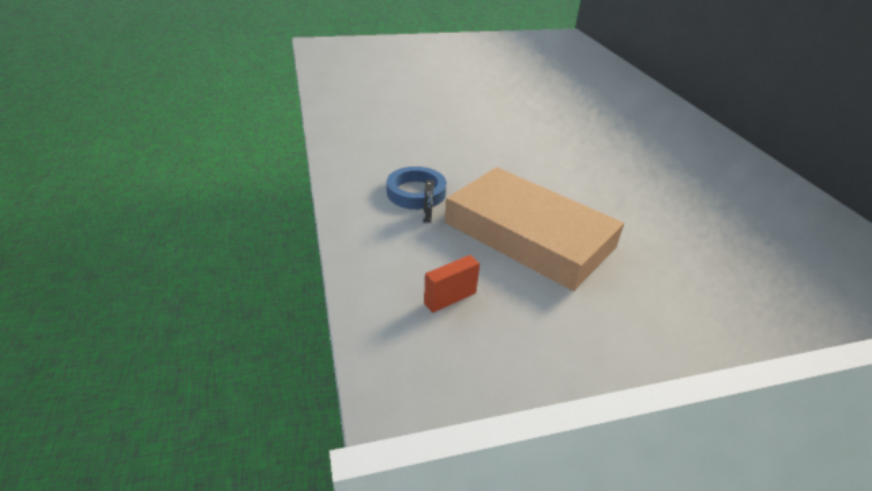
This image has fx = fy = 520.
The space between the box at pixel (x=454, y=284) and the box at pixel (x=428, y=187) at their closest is 15.5 centimetres.
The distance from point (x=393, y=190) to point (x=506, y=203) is 19.8 centimetres.
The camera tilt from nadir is 52 deg.
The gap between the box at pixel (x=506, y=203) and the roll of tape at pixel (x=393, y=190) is 4.2 centimetres.
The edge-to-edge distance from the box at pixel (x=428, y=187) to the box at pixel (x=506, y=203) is 2.2 centimetres.
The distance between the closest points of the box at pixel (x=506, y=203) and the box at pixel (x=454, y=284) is 9.3 centimetres.
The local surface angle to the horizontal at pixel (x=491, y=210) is 1 deg.
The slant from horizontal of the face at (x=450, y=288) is 90 deg.
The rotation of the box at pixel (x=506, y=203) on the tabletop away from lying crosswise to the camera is 41 deg.
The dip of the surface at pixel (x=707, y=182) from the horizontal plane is 0 deg.
